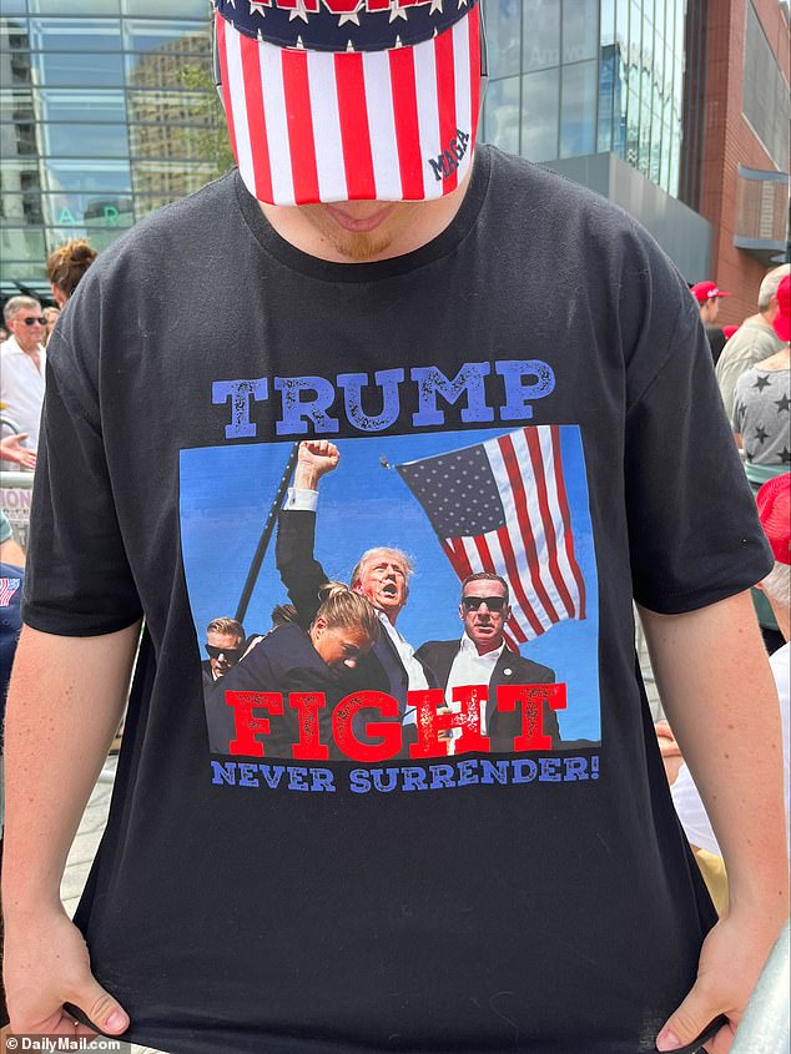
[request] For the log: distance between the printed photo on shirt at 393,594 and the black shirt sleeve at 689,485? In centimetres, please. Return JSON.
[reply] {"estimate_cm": 25.6}
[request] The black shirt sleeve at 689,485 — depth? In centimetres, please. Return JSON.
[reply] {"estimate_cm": 118.7}
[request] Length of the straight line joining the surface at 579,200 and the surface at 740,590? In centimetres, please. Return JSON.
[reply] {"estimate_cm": 34.3}
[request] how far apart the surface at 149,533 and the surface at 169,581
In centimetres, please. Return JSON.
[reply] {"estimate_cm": 4.2}
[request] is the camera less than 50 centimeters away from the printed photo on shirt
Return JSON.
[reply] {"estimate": false}
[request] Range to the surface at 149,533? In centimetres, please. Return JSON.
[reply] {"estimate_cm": 118.4}
